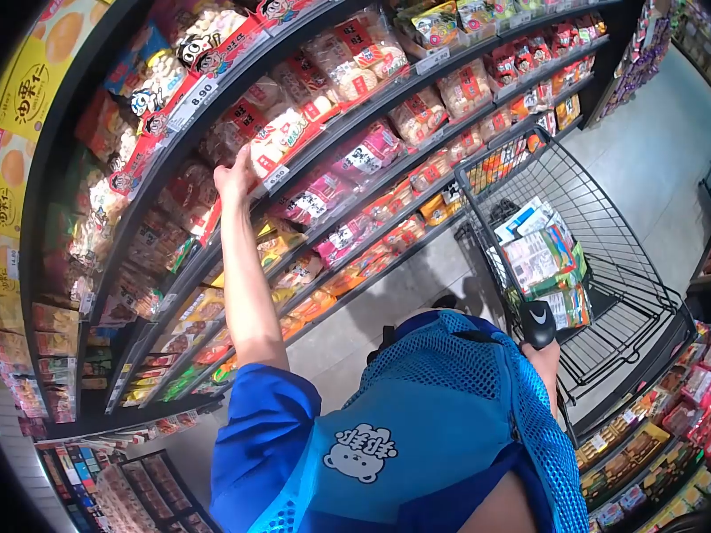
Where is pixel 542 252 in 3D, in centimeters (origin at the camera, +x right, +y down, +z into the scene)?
(56.4, -3.9, 68.0)

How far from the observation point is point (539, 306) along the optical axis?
1.391 feet

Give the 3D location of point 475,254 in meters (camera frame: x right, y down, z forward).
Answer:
(0.627, -0.062, 1.326)

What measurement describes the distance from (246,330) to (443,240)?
1.22 meters

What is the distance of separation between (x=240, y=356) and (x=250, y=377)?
75 millimetres

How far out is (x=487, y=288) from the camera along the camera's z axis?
4.172 ft

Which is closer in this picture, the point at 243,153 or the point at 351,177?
the point at 243,153

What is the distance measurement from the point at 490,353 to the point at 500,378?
0.05 metres

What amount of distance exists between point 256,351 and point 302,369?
1.39m

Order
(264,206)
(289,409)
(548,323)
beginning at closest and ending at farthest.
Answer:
(289,409) → (548,323) → (264,206)

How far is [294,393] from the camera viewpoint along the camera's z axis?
263 millimetres

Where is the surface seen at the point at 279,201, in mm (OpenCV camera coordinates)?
(-182, -152, 614)

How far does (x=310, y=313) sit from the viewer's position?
54.92 inches

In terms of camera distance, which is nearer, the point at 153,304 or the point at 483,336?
the point at 483,336

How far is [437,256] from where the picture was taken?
138.2 cm

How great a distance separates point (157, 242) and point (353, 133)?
21.14 inches

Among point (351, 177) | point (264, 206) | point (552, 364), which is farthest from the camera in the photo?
point (351, 177)

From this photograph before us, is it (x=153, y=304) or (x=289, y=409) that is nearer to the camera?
(x=289, y=409)

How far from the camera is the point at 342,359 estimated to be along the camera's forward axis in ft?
4.62

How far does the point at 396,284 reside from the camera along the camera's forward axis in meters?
1.43

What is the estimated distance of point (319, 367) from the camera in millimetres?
1644

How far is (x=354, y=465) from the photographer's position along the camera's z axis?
16.6 centimetres

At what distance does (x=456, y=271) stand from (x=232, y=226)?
3.938ft
